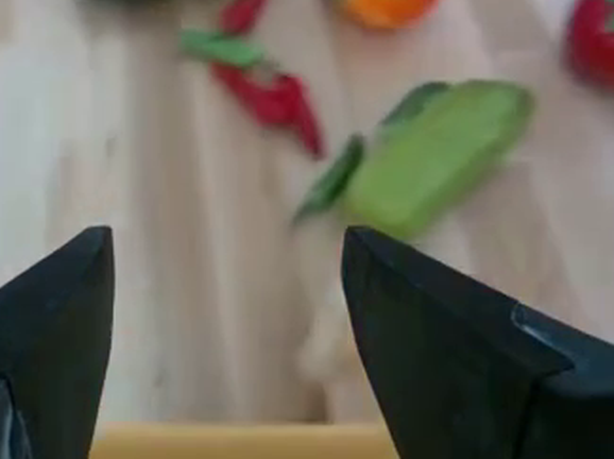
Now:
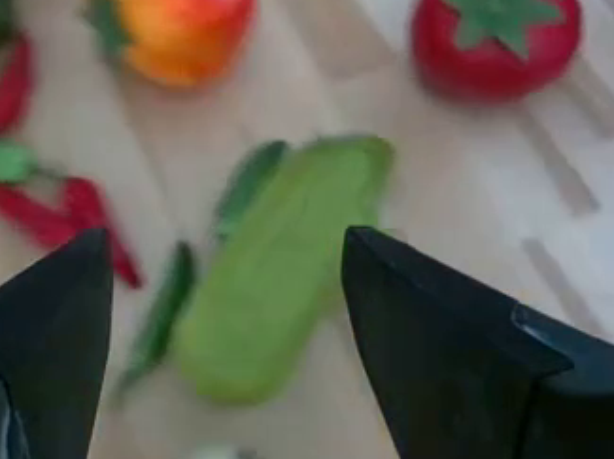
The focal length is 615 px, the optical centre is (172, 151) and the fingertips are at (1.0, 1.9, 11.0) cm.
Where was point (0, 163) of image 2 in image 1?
[234, 52]
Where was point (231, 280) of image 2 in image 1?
[389, 163]
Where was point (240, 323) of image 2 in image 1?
[395, 186]
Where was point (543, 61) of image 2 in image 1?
out of view
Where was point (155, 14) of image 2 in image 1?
out of view
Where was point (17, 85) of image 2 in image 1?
[254, 1]
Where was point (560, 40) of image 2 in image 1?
out of view
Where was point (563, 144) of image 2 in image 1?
out of view
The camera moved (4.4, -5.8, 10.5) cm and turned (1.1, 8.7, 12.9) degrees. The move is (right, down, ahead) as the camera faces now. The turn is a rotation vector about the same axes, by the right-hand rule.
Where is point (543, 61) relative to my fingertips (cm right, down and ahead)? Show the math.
Match in image 1: out of view, so can't triangulate
Depth by eye ≈ 23.7 cm
Right of the camera ≈ 14.5 cm
Down from the camera ≈ -3.5 cm
From the fingertips = (right, down, depth) − fingertips = (14.5, -3.5, 23.7) − (1.0, 1.9, 11.0) = (13.5, -5.4, 12.7) cm
Would the fingertips close on that exact spot? no
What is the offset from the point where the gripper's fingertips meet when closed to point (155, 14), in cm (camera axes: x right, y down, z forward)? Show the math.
Match in image 1: out of view, so can't triangulate
Depth by eye ≈ 23.9 cm
Right of the camera = (x − centre x) × depth / focal length = (155 − 172) × 23.9 / 615 = -0.7 cm
Down from the camera = (y − centre y) × depth / focal length = (14 − 151) × 23.9 / 615 = -5.3 cm
From the fingertips = (right, down, depth) − fingertips = (-0.7, -5.3, 23.9) − (1.0, 1.9, 11.0) = (-1.7, -7.2, 12.9) cm
Would the fingertips close on that exact spot? no
